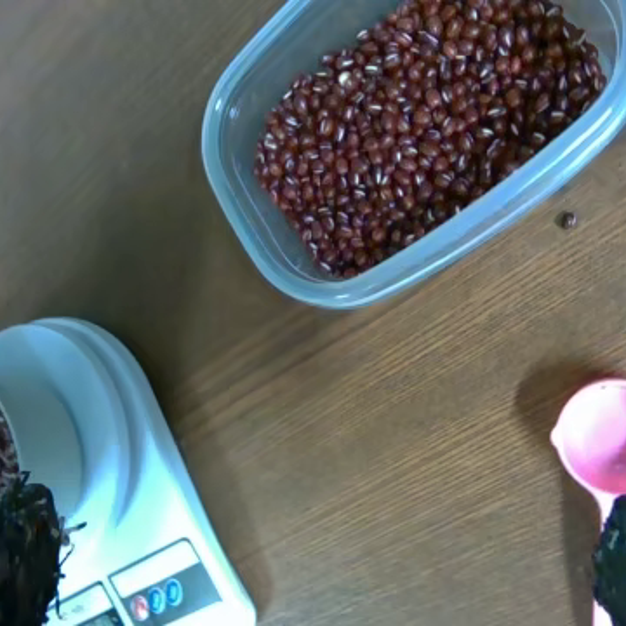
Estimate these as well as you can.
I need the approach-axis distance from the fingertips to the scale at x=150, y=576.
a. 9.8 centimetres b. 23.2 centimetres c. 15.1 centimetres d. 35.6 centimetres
c

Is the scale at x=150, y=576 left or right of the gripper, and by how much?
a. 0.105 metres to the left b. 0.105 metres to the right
a

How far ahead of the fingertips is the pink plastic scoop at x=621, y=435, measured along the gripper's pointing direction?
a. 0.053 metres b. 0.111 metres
b

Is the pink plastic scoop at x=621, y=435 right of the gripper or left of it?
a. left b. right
b

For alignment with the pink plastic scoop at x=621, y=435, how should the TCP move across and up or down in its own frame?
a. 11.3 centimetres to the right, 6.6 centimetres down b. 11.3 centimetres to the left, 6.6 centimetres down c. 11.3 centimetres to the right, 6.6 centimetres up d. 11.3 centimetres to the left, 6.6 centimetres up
a

